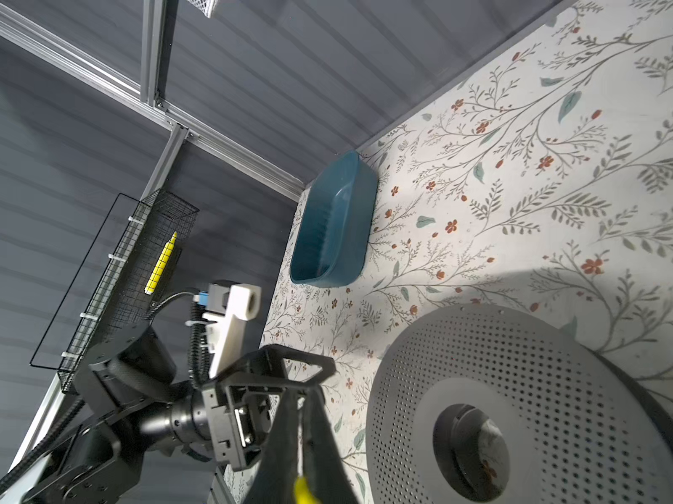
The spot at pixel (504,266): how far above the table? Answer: 0 mm
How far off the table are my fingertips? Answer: 239 mm
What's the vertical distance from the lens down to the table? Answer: 296 mm
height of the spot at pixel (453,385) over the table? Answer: 67 mm
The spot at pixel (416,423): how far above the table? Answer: 67 mm
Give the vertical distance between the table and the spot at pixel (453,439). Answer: 42 mm
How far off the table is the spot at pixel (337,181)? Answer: 30 mm
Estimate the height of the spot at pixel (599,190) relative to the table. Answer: 0 mm
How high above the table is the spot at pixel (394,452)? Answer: 65 mm
